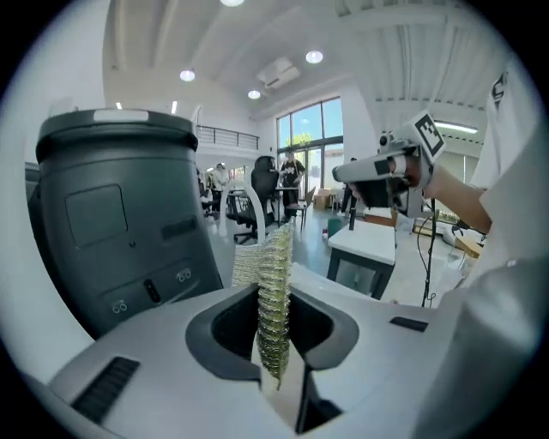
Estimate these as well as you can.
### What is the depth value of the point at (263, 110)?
4.76 m.

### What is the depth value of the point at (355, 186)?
0.18 m.

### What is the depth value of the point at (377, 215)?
1.41 m.

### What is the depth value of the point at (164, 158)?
0.27 m.

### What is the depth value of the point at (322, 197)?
3.91 m.

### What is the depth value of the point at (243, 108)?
4.74 m.

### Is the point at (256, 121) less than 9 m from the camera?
Yes.

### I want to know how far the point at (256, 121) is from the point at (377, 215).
6.65 m.

